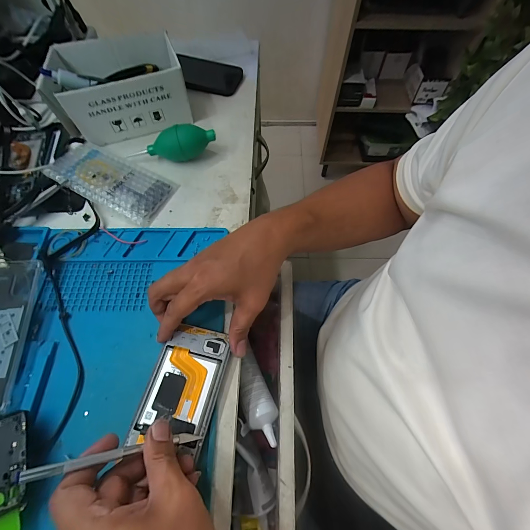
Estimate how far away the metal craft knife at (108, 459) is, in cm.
23.9
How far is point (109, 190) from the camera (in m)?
0.421
